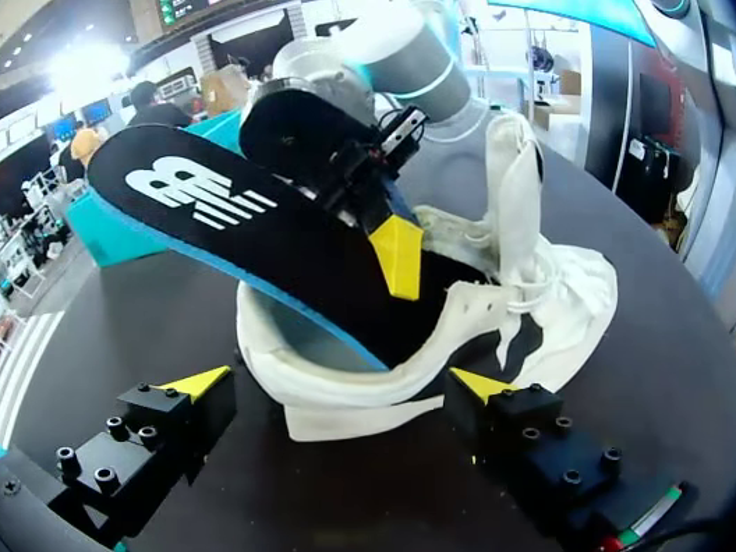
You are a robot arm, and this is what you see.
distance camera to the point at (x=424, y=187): 418 mm
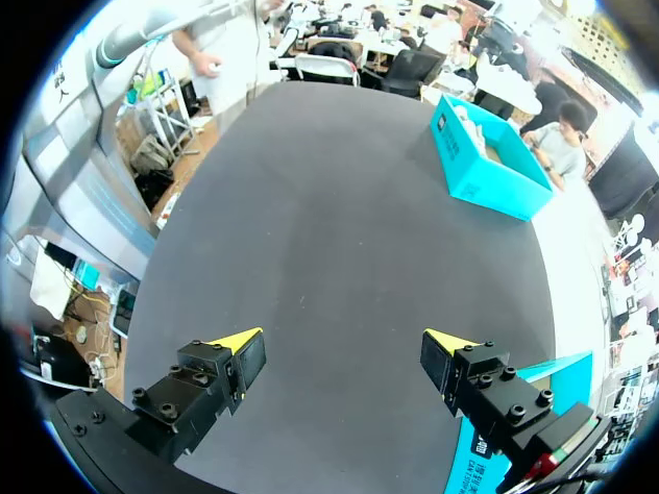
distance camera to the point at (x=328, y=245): 387 mm
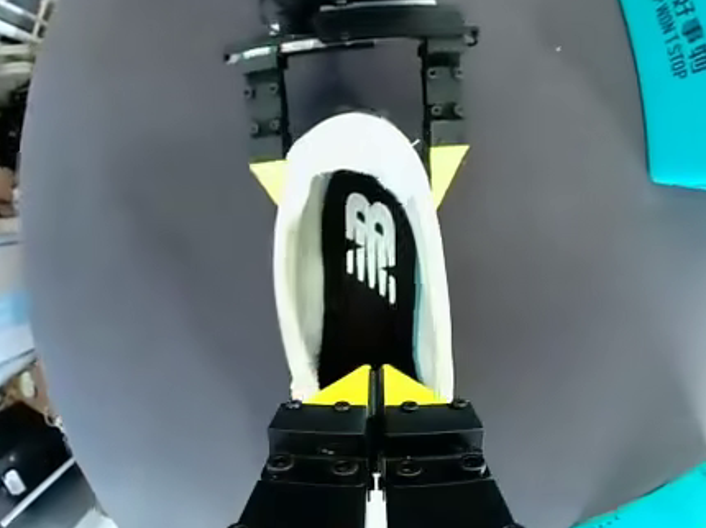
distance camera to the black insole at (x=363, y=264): 187 mm
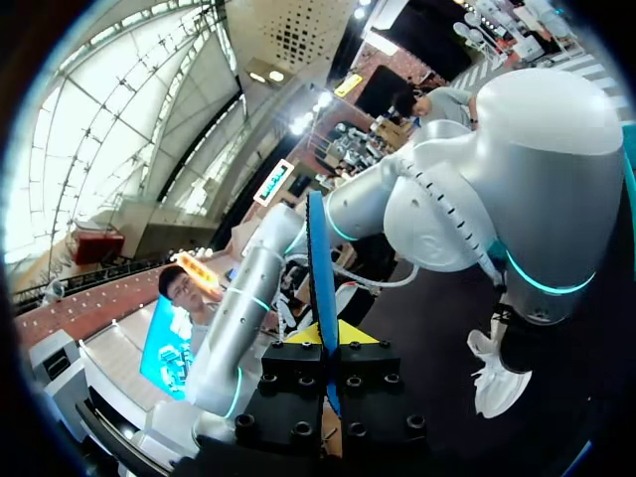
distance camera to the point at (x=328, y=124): 5491 mm
